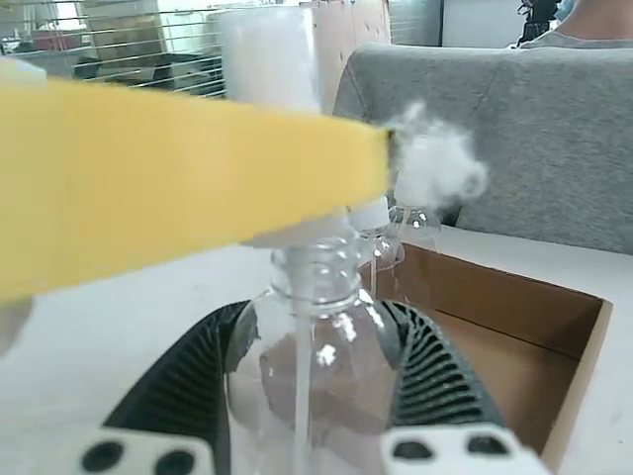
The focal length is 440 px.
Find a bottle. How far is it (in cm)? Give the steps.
Position in the image: (315, 348)
Edges: (227, 349), (400, 349)
Apparent size = 400 - 227 = 173 px
Physical size ~ 4.0 cm
Distance = focal length * physical size / apparent size = 440 * 4.0 / 173 = 10.2 cm
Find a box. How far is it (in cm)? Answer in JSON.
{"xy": [530, 335], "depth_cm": 31.1}
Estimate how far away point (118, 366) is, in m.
0.32
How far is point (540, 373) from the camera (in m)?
0.29
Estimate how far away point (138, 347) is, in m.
0.34
